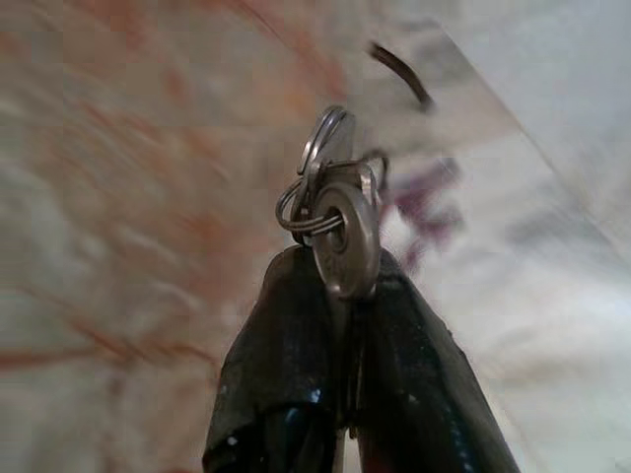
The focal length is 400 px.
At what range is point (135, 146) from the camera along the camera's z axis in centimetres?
28.2

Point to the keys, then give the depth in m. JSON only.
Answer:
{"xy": [330, 202], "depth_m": 0.075}

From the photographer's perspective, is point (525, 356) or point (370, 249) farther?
point (525, 356)

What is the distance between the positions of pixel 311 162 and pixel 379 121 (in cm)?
77.8

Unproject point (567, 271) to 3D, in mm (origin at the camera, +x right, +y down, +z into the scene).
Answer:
(415, 63, 647)

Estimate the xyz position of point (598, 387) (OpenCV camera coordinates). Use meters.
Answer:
(0.431, 0.233, 0.597)

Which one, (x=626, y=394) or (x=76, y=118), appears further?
(x=626, y=394)

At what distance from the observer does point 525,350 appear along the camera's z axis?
0.64 meters

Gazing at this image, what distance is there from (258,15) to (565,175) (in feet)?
1.99

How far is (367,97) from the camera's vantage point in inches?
32.93

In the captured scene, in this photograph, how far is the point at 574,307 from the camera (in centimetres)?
63.2

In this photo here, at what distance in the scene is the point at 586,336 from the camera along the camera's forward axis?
61.9cm

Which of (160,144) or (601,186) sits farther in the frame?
(601,186)

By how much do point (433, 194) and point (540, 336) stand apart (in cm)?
30.0

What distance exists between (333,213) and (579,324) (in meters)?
0.70

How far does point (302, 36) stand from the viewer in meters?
0.42

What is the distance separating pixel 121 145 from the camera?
0.27 meters

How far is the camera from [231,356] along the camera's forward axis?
0.06 metres
